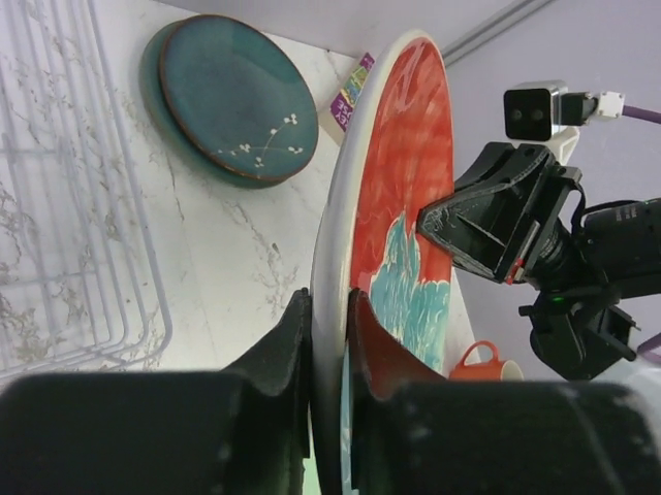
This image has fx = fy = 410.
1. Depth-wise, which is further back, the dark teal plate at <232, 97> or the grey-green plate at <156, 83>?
The dark teal plate.
